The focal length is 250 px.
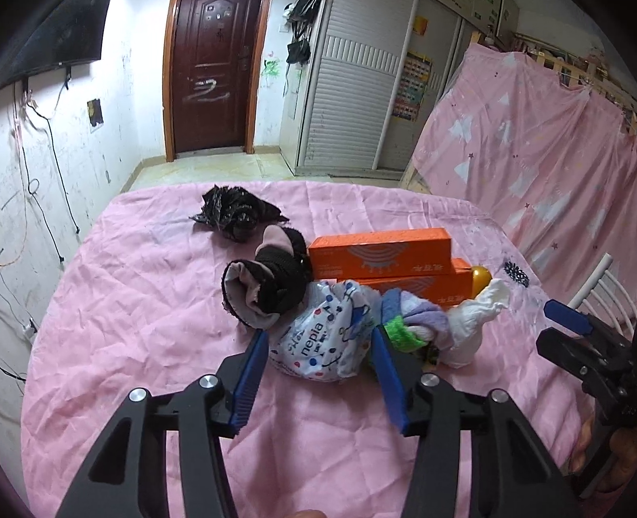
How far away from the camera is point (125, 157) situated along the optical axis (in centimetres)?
149.8

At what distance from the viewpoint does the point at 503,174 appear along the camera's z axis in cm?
105.6

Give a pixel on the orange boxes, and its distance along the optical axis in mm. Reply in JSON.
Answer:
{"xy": [381, 254], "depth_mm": 149}

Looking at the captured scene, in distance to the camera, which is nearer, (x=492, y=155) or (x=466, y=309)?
(x=466, y=309)

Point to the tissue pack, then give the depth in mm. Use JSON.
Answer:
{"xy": [322, 341], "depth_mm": 121}

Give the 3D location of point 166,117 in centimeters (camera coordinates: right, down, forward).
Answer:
(-140.0, -133.8, 171.4)

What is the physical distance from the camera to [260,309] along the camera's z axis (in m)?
0.126

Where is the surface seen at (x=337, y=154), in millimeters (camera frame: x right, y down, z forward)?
(165, -902, 2015)

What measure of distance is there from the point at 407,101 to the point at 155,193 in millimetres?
2325

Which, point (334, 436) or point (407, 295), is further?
point (407, 295)

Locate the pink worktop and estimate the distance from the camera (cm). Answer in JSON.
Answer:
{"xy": [135, 321], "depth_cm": 13.2}

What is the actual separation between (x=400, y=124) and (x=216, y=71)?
70.48 inches

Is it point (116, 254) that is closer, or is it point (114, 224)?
point (116, 254)

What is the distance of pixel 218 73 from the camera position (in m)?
1.696

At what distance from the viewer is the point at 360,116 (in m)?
1.802

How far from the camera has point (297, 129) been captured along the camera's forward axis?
5.902ft

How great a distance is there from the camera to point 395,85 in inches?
64.82

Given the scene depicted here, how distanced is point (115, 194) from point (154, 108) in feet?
3.086

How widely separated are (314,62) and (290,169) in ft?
3.201

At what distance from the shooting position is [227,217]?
188 millimetres
